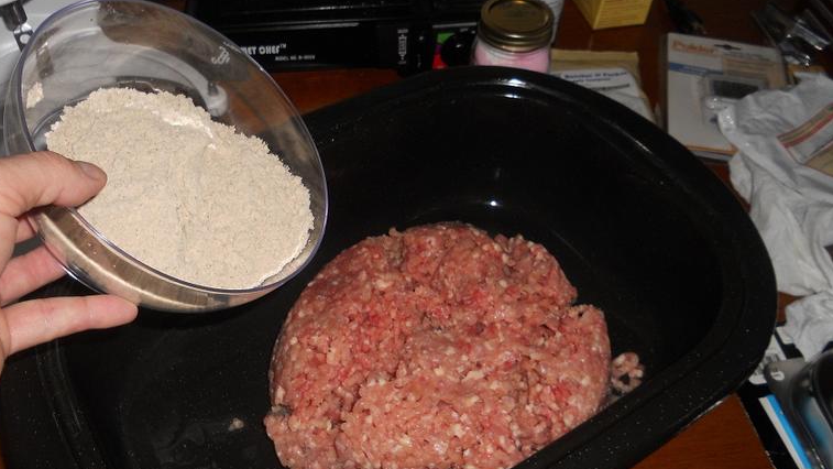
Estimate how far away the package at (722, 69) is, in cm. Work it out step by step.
Opposite edges: (726, 39), (726, 159)
True size ≈ 13.4 cm
Apparent size = 159 − 39 = 120 px
Focal length ≈ 770 px
Depth = focal length × true size ÷ apparent size = 770 × 13.4 ÷ 120 = 86.0 cm
